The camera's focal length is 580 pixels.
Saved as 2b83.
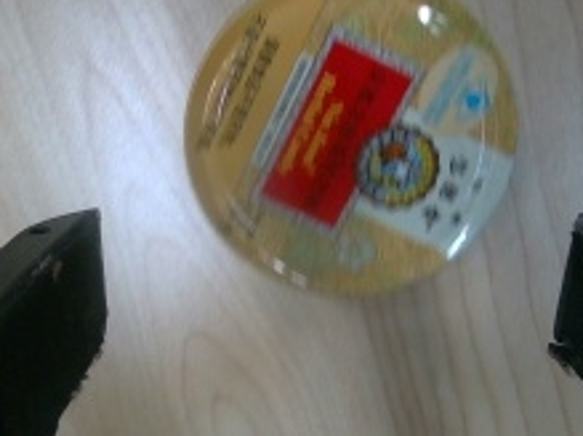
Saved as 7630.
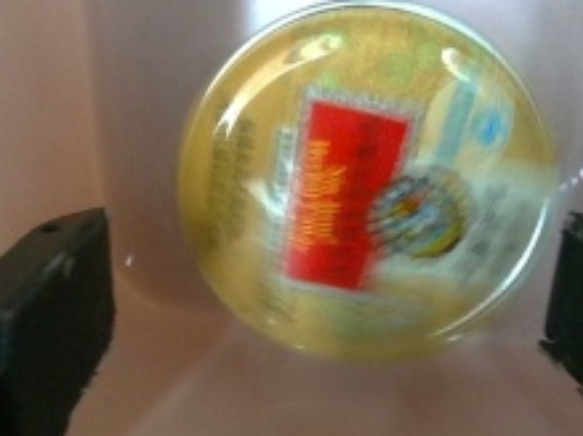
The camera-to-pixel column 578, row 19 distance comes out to 4 inches.
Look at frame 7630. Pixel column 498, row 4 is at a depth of 5 inches.
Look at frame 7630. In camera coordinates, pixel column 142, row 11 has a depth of 5 inches.
